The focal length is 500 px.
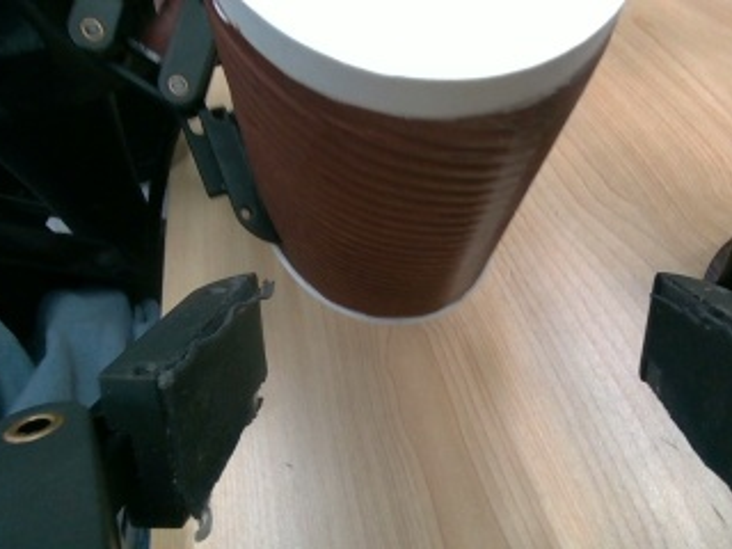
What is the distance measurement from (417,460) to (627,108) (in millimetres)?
231

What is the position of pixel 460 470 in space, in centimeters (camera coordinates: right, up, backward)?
(3.7, -7.5, -18.8)

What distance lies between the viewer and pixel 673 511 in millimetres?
158

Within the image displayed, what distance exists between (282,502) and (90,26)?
174mm

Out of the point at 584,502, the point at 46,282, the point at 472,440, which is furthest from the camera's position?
the point at 46,282

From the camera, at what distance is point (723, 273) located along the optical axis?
0.179 metres

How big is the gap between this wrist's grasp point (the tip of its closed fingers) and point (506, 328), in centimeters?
11.6

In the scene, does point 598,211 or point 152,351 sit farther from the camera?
point 598,211

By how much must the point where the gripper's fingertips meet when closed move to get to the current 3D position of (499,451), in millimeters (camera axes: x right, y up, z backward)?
(32, -60, -76)

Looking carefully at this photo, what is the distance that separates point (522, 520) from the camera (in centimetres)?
17.1

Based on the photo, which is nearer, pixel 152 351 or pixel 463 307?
pixel 152 351

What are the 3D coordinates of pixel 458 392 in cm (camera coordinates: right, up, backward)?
(3.9, -5.0, -20.7)

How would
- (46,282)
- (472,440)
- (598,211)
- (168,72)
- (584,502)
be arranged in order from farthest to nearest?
(46,282), (598,211), (472,440), (584,502), (168,72)

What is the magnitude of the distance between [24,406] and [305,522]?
121 millimetres

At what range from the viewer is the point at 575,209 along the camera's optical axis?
24.5 cm

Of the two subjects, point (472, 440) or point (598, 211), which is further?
point (598, 211)

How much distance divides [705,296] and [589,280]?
0.149 meters

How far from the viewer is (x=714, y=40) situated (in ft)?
0.950

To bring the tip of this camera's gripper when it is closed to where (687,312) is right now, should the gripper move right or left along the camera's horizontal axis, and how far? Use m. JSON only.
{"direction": "right", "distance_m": 0.034}

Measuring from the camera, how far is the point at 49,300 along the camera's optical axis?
0.985 feet

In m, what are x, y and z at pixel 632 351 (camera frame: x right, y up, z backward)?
(0.109, -0.031, -0.193)

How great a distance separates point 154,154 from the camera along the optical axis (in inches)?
15.48

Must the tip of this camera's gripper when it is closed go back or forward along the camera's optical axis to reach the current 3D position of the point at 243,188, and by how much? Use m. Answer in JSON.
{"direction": "forward", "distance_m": 0.045}

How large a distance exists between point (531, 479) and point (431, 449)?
40mm

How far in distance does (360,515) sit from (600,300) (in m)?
0.135

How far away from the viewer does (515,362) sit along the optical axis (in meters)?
0.207

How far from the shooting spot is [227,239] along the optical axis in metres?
0.309
